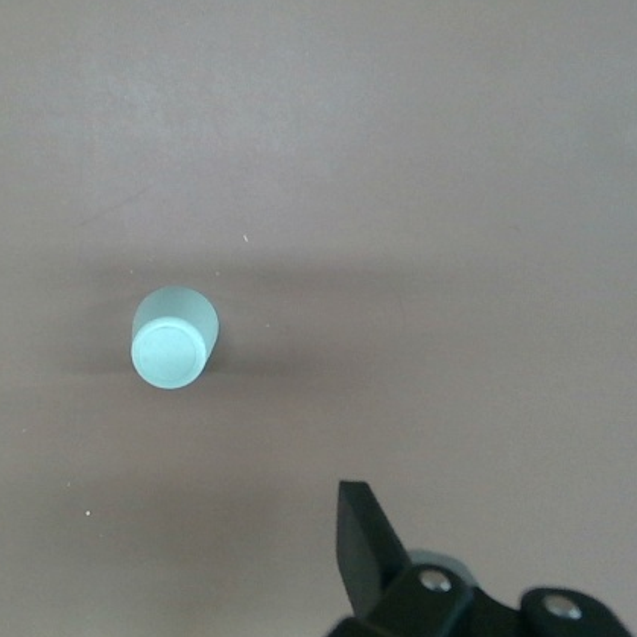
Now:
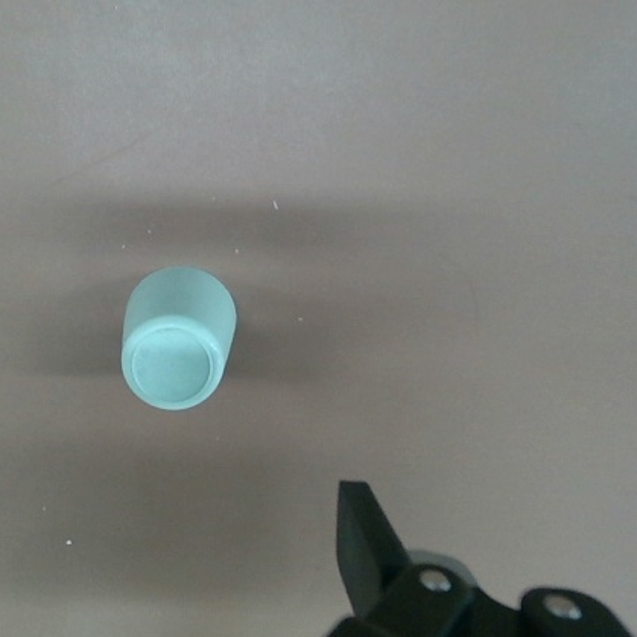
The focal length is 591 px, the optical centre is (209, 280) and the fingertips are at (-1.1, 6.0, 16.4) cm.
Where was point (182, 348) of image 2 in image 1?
[176, 341]
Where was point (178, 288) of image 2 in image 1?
[174, 298]
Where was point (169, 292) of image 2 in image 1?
[167, 301]
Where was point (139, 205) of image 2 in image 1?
[143, 240]
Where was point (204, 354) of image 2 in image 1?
[192, 346]
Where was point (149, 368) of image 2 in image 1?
[151, 356]
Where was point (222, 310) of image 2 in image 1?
[207, 316]
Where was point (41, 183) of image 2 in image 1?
[68, 224]
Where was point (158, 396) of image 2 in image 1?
[157, 376]
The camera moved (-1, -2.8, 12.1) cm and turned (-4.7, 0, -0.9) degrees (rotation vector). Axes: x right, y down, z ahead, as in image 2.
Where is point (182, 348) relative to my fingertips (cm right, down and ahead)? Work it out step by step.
Same point in image 1: (176, 341)
Lens distortion: small
Without the rotation = (176, 341) rotated by (4.7, 0, 0.9) degrees = (176, 292)
Parallax in y = 292 - 348 = -56 px
Pixels from centre = 292 - 280 = 12 px
Depth = (focal length * move down - pixels from centre * move ahead) / parallax = (591 * (-2.8) - 12 * 12.1) / (-56) = (-1654.8 - 145.2) / (-56) = -1800 / (-56) = 32.1 cm
Right of the camera = (x - centre x) * depth / focal length = (182 - 209) * 32.1 / 591 = -1.5 cm
Down from the camera = (y - centre y) * depth / focal length = (348 - 280) * 32.1 / 591 = 3.7 cm
From the fingertips = (right, down, depth) - fingertips = (-1.5, 3.7, 32.1) - (-1.1, 6.0, 16.4) = (-0.4, -2.3, 15.7) cm
Is that point where the fingertips would close? no
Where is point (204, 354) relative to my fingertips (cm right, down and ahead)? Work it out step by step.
Same point in image 1: (192, 346)
Lens distortion: small
Without the rotation = (192, 346) rotated by (4.7, 0, 0.9) degrees = (191, 297)
Parallax in y = 297 - 354 = -57 px
Pixels from centre = 297 - 280 = 17 px
Depth = (focal length * move down - pixels from centre * move ahead) / parallax = (591 * (-2.8) - 17 * 12.1) / (-57) = (-1654.8 - 205.7) / (-57) = -1860.5 / (-57) = 32.6 cm
Right of the camera = (x - centre x) * depth / focal length = (204 - 209) * 32.6 / 591 = -0.3 cm
Down from the camera = (y - centre y) * depth / focal length = (354 - 280) * 32.6 / 591 = 4.1 cm
From the fingertips = (right, down, depth) - fingertips = (-0.3, 4.1, 32.6) - (-1.1, 6.0, 16.4) = (0.8, -1.9, 16.2) cm
Is that point where the fingertips would close? no
